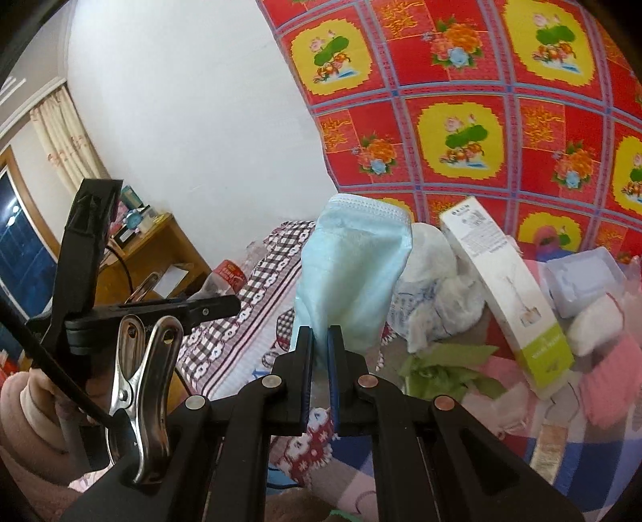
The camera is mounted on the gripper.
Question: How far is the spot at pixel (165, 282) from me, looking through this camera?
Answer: Roughly 1.298 m.

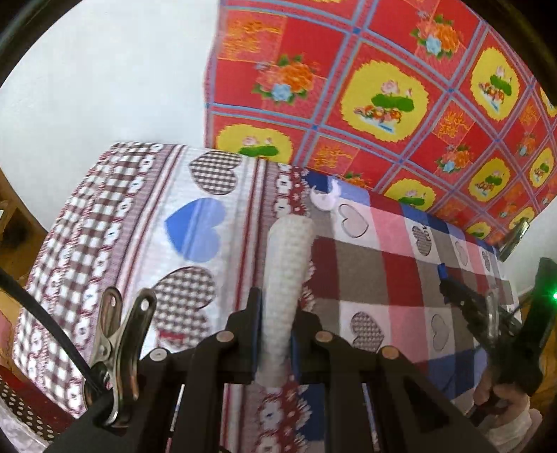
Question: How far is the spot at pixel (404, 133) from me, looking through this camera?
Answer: Roughly 0.247 m.

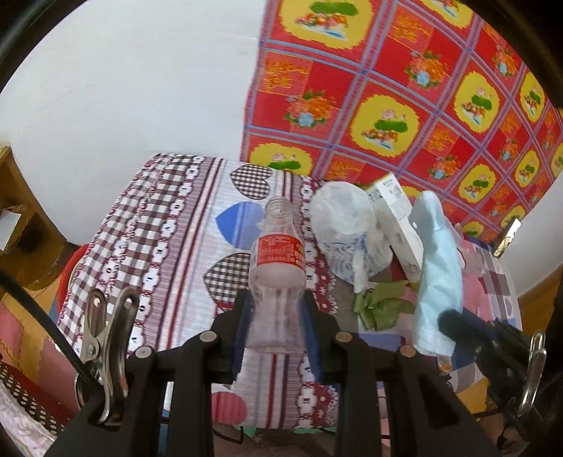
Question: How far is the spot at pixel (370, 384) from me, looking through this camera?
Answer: Roughly 0.050 m.

